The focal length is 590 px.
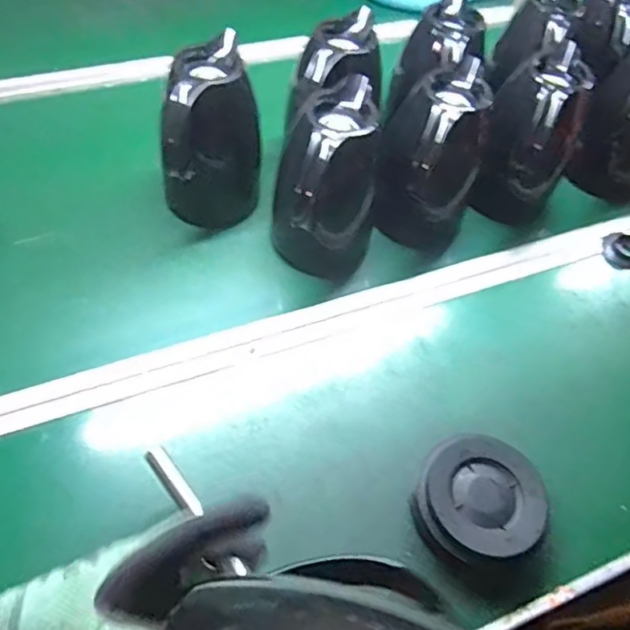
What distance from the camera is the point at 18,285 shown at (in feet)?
2.282

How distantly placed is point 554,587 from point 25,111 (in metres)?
0.880

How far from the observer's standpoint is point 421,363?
67.2cm

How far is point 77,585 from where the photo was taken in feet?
1.057

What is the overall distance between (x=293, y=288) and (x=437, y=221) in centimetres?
19.8

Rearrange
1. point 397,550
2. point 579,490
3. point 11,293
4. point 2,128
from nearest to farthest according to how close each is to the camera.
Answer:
point 397,550
point 579,490
point 11,293
point 2,128

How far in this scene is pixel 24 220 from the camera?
2.382 ft

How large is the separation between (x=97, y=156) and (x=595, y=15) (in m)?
0.729

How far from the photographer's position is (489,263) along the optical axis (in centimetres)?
76.3

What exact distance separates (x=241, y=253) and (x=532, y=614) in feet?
1.622

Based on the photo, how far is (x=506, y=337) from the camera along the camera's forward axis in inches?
27.93

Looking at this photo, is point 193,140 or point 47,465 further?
point 193,140

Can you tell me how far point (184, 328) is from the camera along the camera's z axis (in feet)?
2.408

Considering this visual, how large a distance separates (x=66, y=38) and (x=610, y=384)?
0.972 meters

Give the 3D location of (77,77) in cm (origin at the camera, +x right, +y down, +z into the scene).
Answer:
(-36.3, -36.3, 88.5)

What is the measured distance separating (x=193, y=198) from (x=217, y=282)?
11.6 centimetres

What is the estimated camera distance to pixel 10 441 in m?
0.570

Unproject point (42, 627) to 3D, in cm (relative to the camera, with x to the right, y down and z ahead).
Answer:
(-13.9, 16.0, 30.1)

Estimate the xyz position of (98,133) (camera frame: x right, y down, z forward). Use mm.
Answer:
(-317, -265, 849)

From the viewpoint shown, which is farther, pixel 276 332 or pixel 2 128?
pixel 2 128

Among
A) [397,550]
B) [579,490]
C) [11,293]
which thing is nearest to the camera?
[397,550]

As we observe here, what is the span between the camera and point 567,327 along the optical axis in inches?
28.74

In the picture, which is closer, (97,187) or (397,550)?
(397,550)
